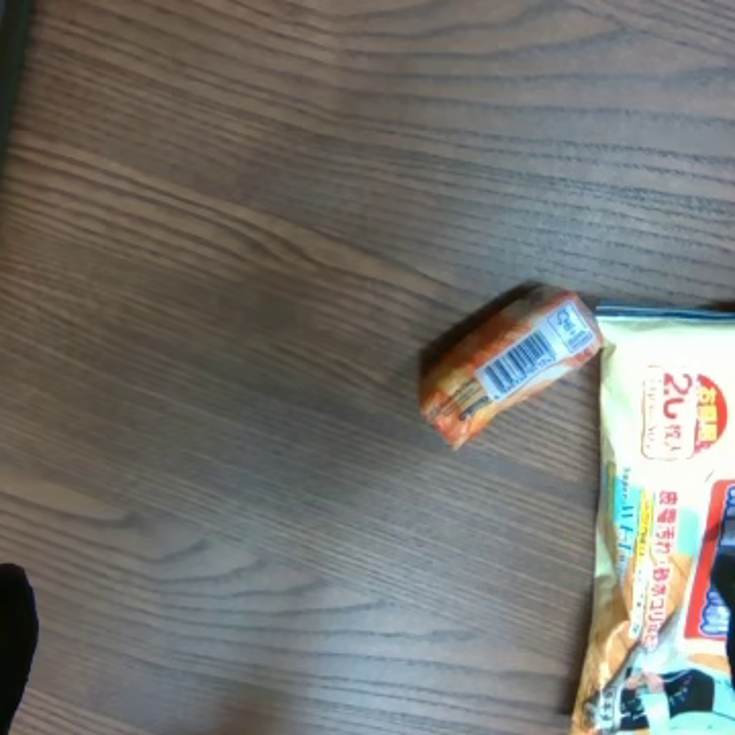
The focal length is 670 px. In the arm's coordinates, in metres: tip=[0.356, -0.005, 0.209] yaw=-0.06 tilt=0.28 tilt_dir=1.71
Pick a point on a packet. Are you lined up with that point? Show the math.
Packet: at (537, 339)
Going straight down, the gripper lands at: (396, 360)
Offset right in the picture ≈ 0.054 m
Offset up in the picture ≈ 0.017 m
Picture right, in the arm's axes = (cos(yaw), sin(yaw)) = (cos(-0.06), sin(-0.06)) = (0.998, -0.060)
Picture up, in the arm's axes = (-sin(yaw), cos(yaw)) = (0.060, 0.998)
Move = offset right × picture right + offset up × picture up = 0.054 × (0.998, -0.060) + 0.017 × (0.060, 0.998) = (0.055, 0.014) m
Goal = tip + move = (0.356, -0.005) + (0.055, 0.014) = (0.411, 0.009) m
Length of the move = √(0.055² + 0.014²) = 0.057 m
Lined up (within 0.02 m)? 0.057 ≥ 0.02, so no
